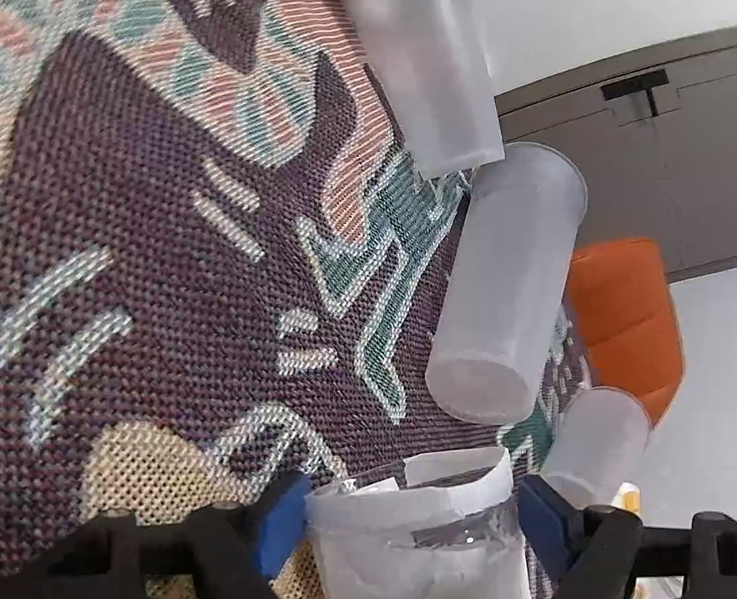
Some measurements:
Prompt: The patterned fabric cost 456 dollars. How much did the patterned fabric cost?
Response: 456 dollars

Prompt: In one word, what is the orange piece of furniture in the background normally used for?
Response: Sitting

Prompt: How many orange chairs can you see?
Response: I can see one orange chair.

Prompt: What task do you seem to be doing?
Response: Gripping a clear and white item

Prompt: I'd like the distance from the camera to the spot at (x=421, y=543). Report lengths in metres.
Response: 0.115 m.

